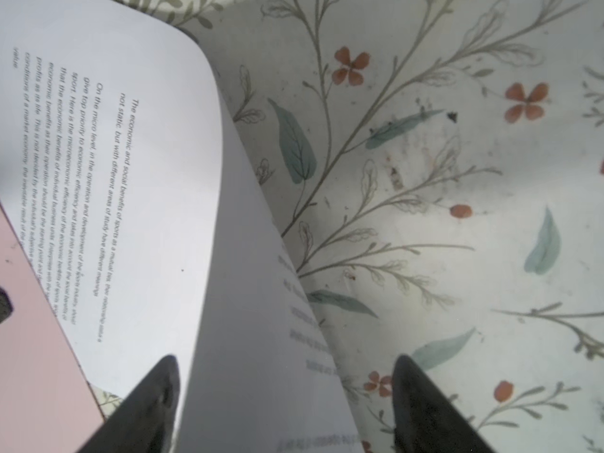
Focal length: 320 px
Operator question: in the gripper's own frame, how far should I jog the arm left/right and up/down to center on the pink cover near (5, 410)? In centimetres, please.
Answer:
21 cm left and 16 cm down
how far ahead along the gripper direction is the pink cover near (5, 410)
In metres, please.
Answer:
0.09 m
